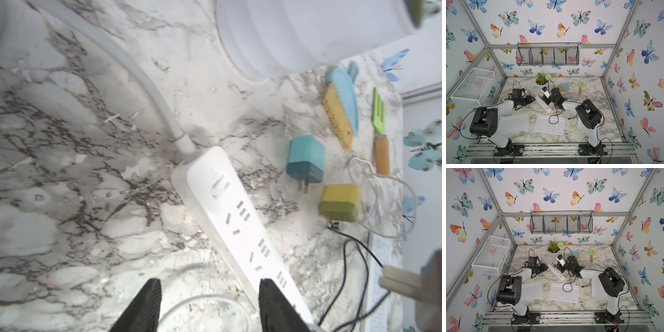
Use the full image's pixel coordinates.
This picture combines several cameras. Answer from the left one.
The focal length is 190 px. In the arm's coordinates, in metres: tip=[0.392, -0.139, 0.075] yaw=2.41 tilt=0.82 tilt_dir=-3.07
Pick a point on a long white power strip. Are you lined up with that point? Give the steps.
Long white power strip: at (240, 228)
Spot straight below the gripper: (158, 254)
Error right in the image ≈ 0.059 m
Error up in the image ≈ 0.015 m
Image right, in the arm's axes = (cos(yaw), sin(yaw)) = (cos(2.41), sin(2.41)) = (-0.744, 0.668)
Image up, in the arm's axes = (-sin(yaw), cos(yaw)) = (-0.668, -0.744)
Move = error right × image right + error up × image up = 0.059 × (-0.744, 0.668) + 0.015 × (-0.668, -0.744) = (-0.054, 0.028) m
New position = tip + move = (0.392, -0.139) + (-0.054, 0.028) = (0.338, -0.111) m
Length of the move = √((-0.054)² + 0.028²) = 0.061 m
Lined up (within 0.02 m)? 0.061 ≥ 0.02, so no
